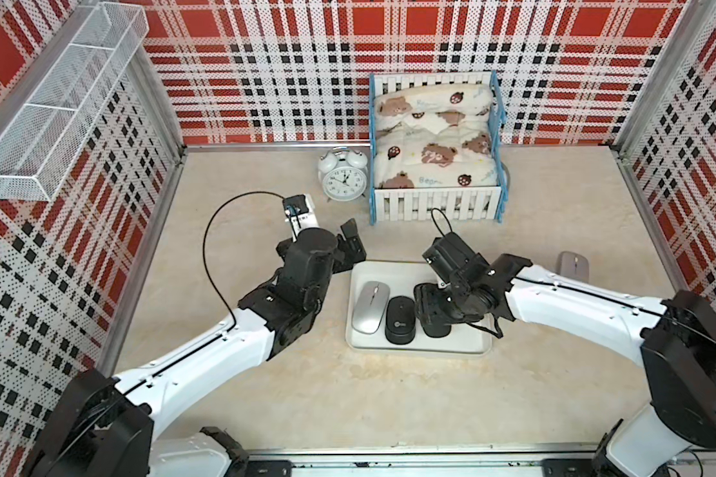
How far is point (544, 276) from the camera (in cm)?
59.8
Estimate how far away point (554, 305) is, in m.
0.558
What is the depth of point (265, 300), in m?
0.624
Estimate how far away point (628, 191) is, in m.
1.145
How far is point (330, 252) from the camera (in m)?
0.633
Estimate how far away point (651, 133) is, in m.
1.166
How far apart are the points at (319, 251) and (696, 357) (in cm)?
44.1
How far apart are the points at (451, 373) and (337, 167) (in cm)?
48.0
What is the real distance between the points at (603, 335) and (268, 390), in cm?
58.9
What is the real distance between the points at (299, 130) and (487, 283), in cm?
79.4
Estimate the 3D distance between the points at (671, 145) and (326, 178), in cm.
79.5
